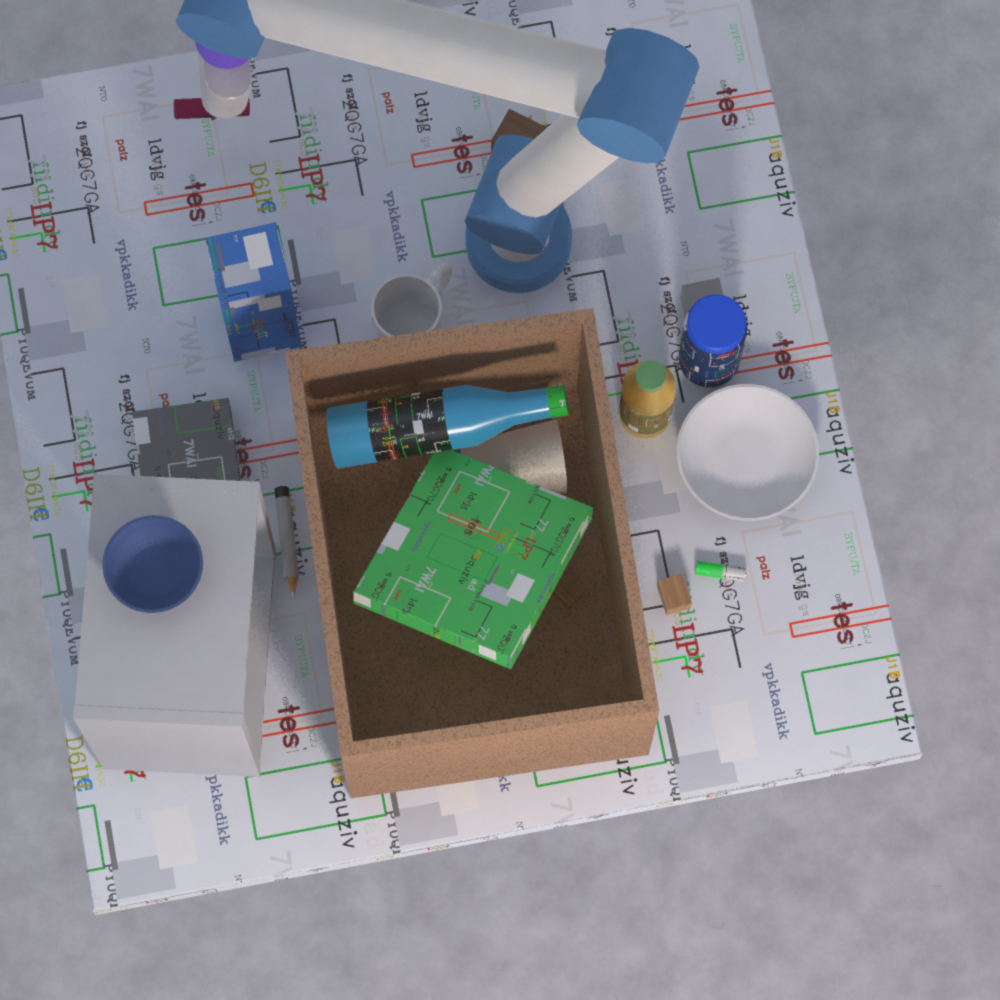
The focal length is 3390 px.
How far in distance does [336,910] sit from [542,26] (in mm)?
1114

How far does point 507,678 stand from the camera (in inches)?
133.55

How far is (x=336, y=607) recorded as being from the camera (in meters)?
3.384

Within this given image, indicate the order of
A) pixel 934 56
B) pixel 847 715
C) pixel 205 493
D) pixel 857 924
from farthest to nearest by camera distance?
pixel 934 56 → pixel 857 924 → pixel 847 715 → pixel 205 493

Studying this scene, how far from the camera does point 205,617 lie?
315.1 centimetres

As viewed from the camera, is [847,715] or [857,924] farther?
[857,924]

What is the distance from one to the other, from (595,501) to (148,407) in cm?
46.8

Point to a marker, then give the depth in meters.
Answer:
(287, 537), 3.417 meters

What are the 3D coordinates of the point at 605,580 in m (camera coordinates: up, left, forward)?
(-0.081, -0.107, 3.419)

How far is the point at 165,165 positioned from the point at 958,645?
1.199m

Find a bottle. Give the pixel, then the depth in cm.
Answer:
[433, 421], 326.0 cm

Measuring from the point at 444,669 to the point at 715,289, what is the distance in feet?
1.570

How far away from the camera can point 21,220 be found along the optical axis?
3.521 metres

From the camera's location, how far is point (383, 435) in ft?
10.715

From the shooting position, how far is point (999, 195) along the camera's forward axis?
4271 mm

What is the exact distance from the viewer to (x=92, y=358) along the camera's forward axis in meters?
3.482

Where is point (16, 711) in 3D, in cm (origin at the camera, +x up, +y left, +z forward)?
(-25.6, 58.5, 409.5)

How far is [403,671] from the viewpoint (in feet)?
11.135
